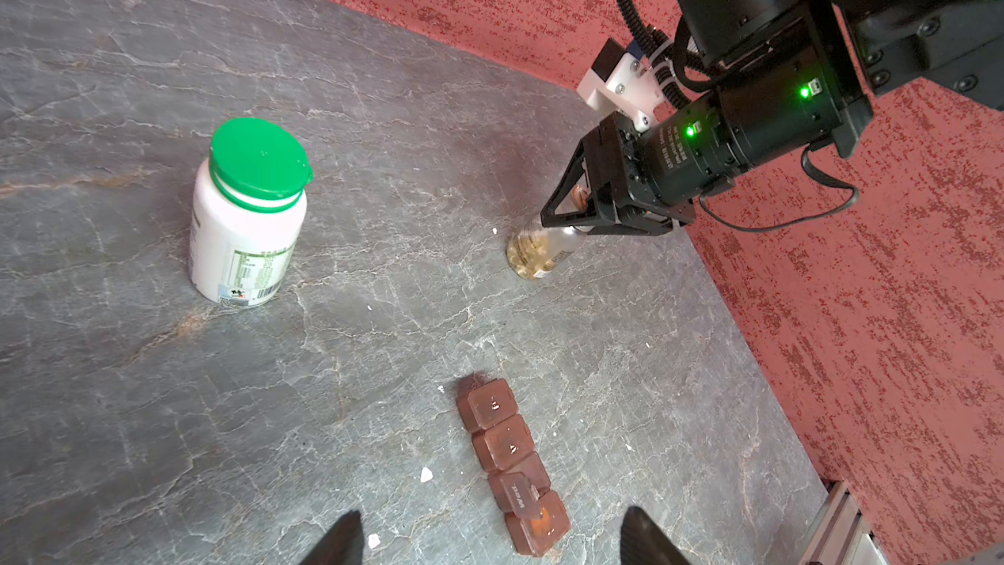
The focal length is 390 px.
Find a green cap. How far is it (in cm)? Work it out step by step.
Location: (256, 161)
Edges: (233, 202), (281, 128)
Size in the image = √((281 − 233)² + (202 − 128)²) = 88 px
Physical size ≈ 4.1 cm
Depth = focal length × physical size / size in the image = 390 × 4.1 / 88 = 18.2 cm
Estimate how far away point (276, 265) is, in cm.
22.1
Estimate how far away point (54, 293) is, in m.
0.203
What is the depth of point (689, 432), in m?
0.454
